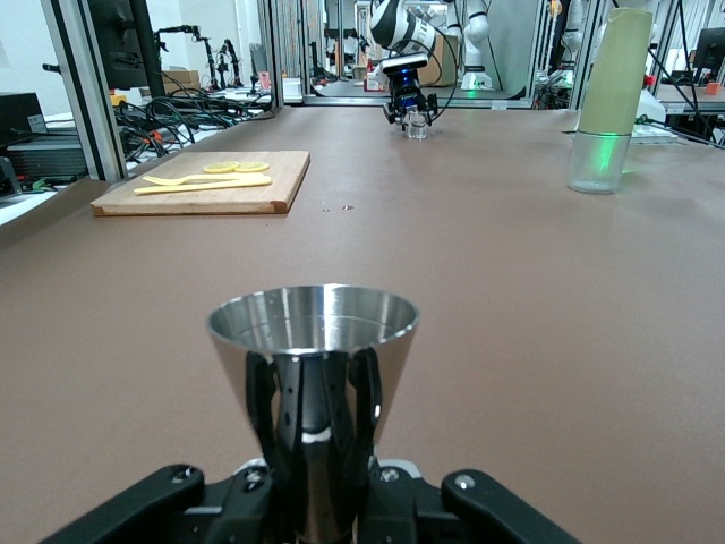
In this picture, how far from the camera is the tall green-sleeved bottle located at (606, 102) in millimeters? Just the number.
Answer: 587
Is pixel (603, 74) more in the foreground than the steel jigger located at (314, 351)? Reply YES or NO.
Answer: NO.
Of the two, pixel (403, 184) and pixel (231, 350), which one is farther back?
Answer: pixel (403, 184)
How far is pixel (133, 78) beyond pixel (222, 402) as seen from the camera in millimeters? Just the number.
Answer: 986
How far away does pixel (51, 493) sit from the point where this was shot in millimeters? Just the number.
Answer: 194
